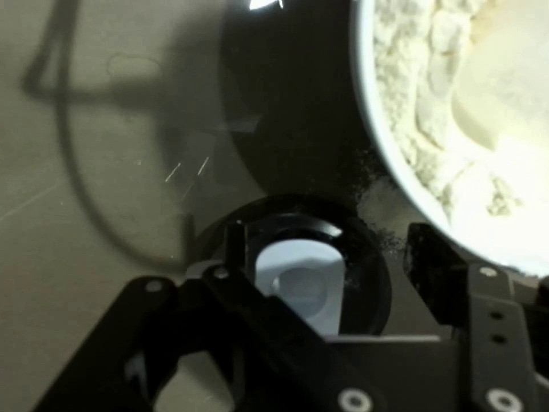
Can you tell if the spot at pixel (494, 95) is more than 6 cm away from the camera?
yes
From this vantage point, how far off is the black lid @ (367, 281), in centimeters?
The black lid @ (367, 281) sits about 19.4 cm away.
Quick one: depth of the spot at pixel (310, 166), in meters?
It's 0.201 m away.
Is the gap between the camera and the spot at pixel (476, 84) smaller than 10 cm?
no
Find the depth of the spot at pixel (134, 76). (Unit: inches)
The depth is 7.3 in.
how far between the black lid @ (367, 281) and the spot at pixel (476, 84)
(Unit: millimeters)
I'd say 97 mm.
